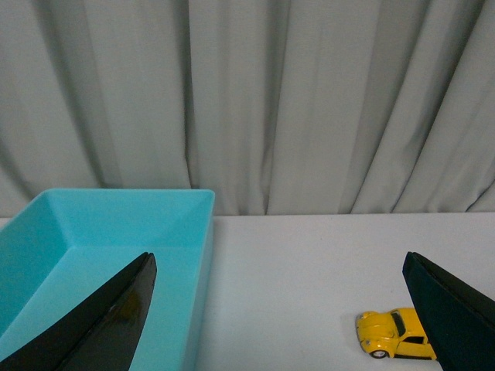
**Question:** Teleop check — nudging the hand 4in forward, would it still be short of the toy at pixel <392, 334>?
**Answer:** yes

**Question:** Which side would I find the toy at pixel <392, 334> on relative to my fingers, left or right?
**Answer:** right

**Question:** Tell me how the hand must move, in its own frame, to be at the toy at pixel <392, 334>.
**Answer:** right 5.6in, down 8.7in and forward 4.8in

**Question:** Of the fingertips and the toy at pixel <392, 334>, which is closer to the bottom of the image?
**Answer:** the toy at pixel <392, 334>

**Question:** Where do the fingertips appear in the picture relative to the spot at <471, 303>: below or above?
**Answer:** above

